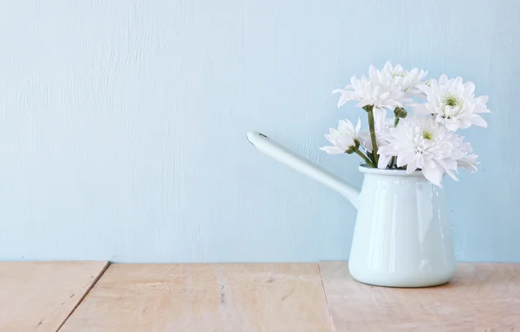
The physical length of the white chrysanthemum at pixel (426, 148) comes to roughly 76 millimetres.
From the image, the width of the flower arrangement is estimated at 129 millimetres.
